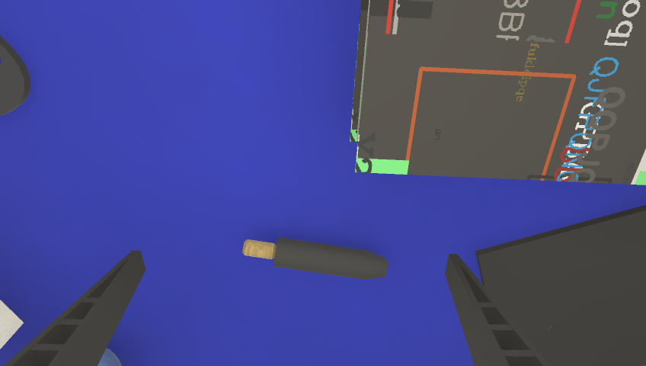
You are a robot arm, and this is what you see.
Would you say the surface at <272, 107> sits under 5 centimetres away from the camera? Answer: no
what is distance of the plug located at <319, 258> to the camera Answer: 13.6 centimetres from the camera.
How much farther than the surface at <247, 57> is the surface at <223, 209> from the camera? Answer: Approximately 2.2 centimetres.
How far back from the lens is the surface at <489, 216>? Answer: It's about 13.9 centimetres away.
